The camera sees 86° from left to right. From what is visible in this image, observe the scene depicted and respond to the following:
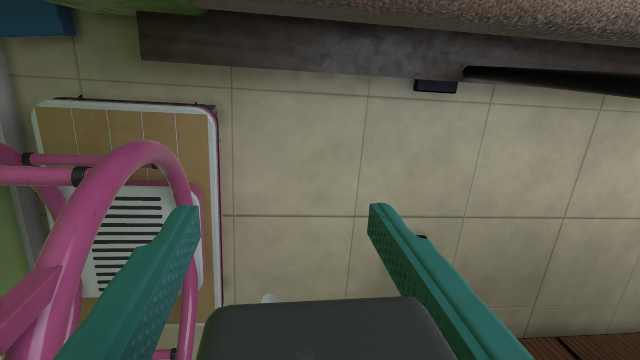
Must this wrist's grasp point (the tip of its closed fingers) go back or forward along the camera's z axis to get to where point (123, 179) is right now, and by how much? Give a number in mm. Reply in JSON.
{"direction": "forward", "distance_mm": 356}

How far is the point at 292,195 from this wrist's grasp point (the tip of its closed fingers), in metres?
1.167

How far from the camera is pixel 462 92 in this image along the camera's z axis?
1.276m

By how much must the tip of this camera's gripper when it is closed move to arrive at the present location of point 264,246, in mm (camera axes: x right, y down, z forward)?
(-209, 251, 1222)

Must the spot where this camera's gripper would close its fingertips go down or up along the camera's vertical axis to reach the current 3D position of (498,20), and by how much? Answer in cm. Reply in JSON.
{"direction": "up", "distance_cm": 35.4}

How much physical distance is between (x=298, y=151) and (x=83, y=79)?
2.413 ft

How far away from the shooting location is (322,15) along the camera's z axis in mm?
783

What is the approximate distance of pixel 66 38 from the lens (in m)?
1.057

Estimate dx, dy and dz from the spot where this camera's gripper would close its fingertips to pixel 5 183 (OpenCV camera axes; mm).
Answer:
(-431, -14, 319)

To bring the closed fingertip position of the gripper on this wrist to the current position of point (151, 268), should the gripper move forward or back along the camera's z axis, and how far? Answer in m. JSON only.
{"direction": "back", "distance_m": 0.059}

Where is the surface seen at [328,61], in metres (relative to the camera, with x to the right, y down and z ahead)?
(0.024, -0.335, 0.968)

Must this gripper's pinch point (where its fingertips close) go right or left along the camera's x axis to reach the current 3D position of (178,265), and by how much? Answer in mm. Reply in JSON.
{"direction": "left", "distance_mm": 35}

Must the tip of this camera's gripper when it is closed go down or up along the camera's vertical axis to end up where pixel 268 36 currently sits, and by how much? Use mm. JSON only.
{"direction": "up", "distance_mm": 408}

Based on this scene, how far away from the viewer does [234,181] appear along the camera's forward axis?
1.281 meters

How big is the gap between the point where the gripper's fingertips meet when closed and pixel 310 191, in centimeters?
116.7

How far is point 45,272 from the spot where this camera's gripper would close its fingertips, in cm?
36.2

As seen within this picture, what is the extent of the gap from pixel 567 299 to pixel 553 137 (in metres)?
0.879

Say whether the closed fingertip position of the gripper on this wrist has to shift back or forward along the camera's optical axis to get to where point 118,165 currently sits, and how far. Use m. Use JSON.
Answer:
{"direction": "forward", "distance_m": 0.355}

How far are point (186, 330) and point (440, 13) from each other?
1.084m

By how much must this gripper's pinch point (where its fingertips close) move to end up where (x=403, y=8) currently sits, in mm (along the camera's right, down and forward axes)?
(181, -358, 508)
